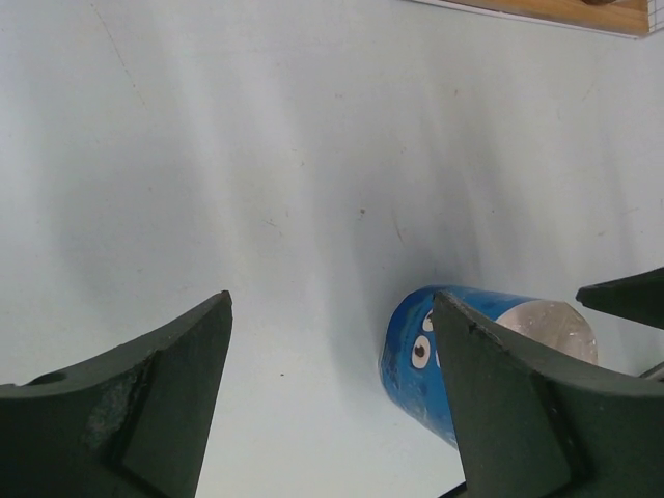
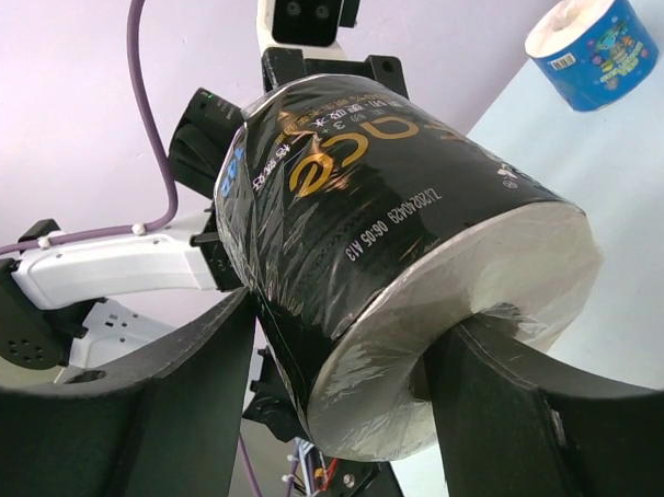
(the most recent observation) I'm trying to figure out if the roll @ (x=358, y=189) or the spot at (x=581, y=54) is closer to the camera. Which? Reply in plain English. The roll @ (x=358, y=189).
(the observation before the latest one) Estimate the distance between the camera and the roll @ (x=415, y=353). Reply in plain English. Depth: 0.277 meters.
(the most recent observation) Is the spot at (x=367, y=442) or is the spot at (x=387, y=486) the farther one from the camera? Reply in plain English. That's the spot at (x=387, y=486).
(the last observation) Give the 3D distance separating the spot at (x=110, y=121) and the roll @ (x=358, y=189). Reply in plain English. They're about 0.687 meters apart.
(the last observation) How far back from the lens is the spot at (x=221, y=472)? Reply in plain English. 0.102 meters.
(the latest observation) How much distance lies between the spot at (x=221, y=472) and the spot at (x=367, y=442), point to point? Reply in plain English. Approximately 0.047 meters.
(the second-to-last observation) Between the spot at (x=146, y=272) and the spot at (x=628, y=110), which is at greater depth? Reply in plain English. The spot at (x=628, y=110) is the farther one.
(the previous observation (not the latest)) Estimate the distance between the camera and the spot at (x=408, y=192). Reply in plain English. The camera is 0.323 meters from the spot at (x=408, y=192).
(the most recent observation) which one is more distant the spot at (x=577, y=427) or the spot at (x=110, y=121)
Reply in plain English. The spot at (x=110, y=121).
